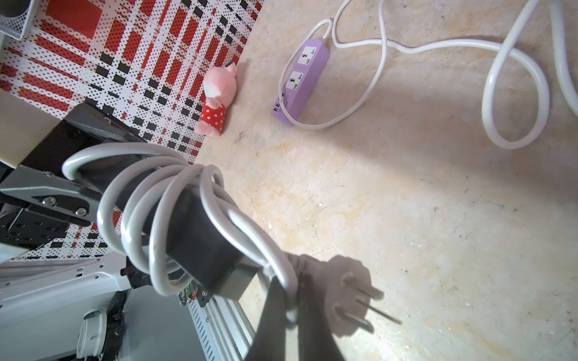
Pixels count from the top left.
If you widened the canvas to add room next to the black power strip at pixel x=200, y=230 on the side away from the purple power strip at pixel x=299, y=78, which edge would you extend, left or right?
left
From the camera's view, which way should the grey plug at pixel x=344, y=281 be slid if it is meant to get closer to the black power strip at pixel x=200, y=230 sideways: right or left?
left
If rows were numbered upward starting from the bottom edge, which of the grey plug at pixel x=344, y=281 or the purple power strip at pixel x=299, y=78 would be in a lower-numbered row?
the grey plug
